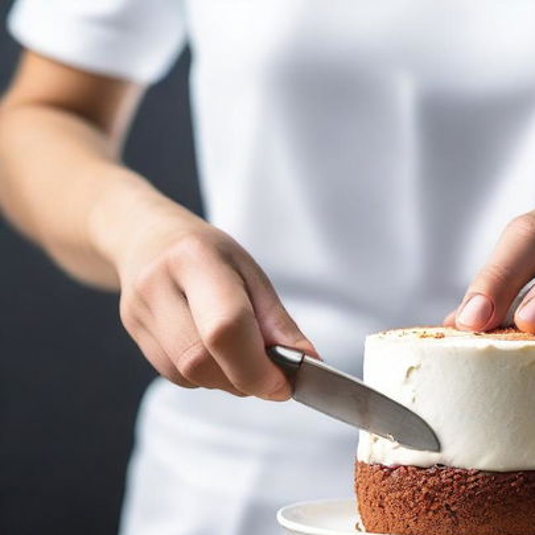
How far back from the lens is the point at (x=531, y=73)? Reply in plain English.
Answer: Estimated at 125.2 cm.
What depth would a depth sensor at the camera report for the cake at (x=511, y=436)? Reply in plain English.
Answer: Depth: 98.6 cm.
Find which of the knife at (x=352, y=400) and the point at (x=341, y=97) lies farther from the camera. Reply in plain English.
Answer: Looks like the point at (x=341, y=97).
